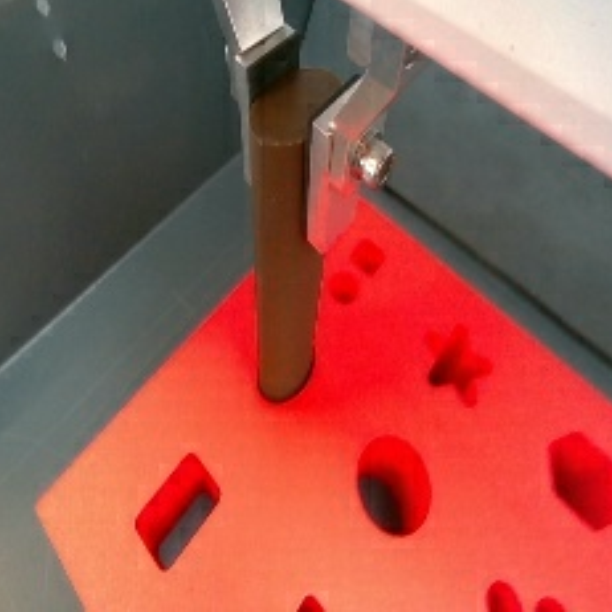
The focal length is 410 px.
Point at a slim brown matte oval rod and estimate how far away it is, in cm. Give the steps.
Position in the image: (287, 266)
Edges: (267, 398), (296, 74)
Span in the image = sqrt((296 - 267)**2 + (398 - 74)**2) = 325 px
Real span ~ 12.7 cm
Depth = focal length * real span / span in the image = 410 * 12.7 / 325 = 16.0 cm
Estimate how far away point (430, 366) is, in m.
0.226
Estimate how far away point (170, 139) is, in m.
0.319
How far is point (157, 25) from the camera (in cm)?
28.5
